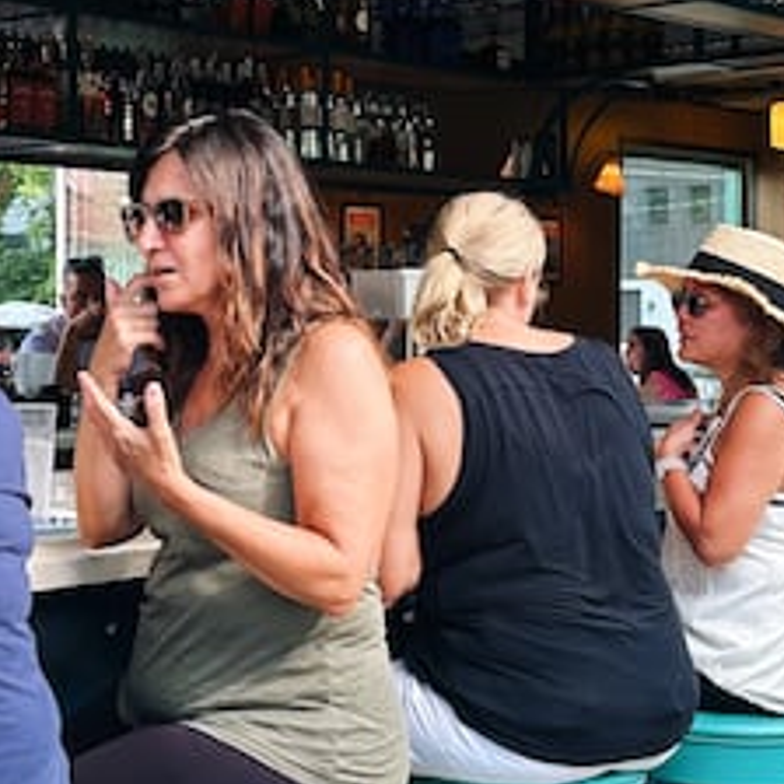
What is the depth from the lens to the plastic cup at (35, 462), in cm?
288.7
